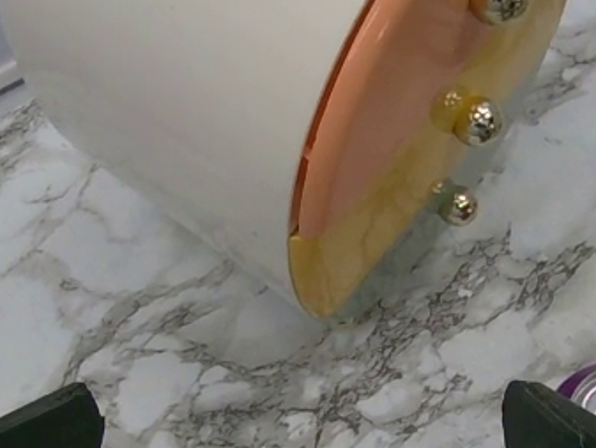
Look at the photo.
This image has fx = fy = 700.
In the depth comparison of the spot at <552, 78> and the spot at <331, 73>, the closer one is the spot at <331, 73>.
Between the spot at <175, 146> and the spot at <565, 294>, the greater distance from the camera belongs to the spot at <565, 294>.
The spot at <513, 339> sits 411 mm from the camera.
The spot at <343, 185> has a depth from the camera of 253 mm.
From the lens, the spot at <504, 273> is about 432 mm away.
